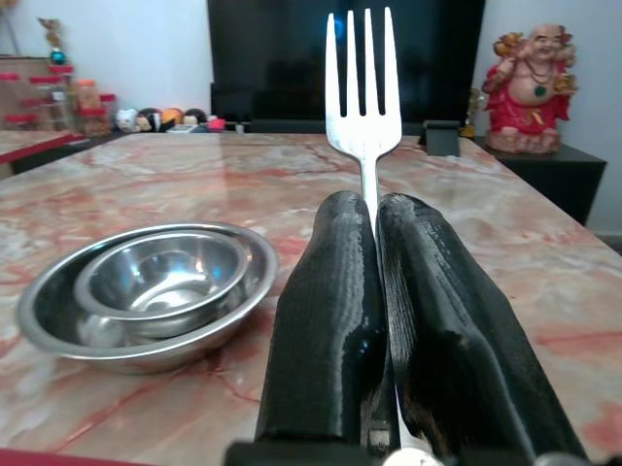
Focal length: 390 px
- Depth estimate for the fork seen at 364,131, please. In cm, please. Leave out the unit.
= 11.8
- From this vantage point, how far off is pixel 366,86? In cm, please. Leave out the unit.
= 12.1
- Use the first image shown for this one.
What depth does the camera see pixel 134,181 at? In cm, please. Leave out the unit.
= 61.6
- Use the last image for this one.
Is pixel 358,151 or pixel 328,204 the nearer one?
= pixel 328,204
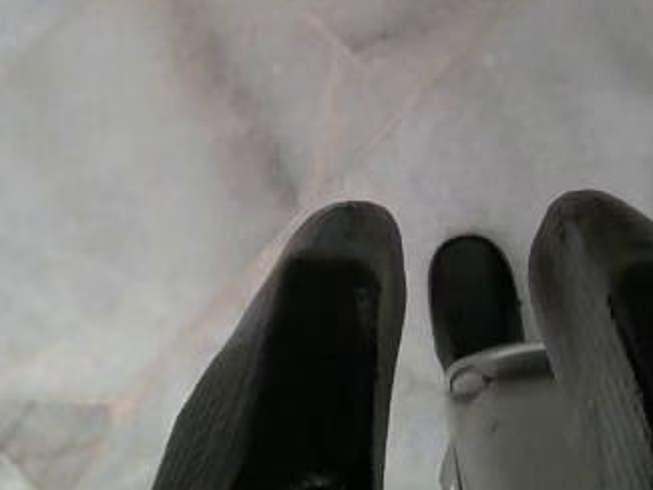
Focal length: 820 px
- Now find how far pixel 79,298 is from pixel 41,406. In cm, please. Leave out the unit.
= 9.6
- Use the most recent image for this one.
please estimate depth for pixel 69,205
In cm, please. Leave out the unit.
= 71.9
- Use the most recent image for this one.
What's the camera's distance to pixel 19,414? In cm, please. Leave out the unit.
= 73.3
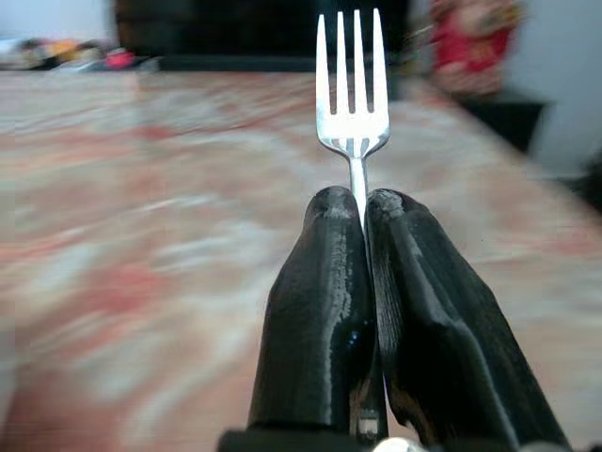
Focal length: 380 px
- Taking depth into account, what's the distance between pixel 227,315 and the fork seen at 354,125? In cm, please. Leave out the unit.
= 13.2
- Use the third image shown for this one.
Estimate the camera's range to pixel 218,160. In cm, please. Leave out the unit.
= 38.8
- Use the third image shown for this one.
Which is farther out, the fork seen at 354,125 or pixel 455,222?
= pixel 455,222
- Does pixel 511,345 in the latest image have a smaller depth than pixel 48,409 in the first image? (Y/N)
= Y
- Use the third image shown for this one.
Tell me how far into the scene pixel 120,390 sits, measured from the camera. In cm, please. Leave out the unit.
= 17.0
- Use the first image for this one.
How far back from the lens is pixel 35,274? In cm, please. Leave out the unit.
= 35.1
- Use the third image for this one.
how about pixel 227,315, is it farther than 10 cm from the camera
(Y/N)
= Y
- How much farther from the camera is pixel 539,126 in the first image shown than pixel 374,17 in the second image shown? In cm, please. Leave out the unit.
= 76.0
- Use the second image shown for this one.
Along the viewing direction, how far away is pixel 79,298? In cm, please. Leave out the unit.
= 72.0
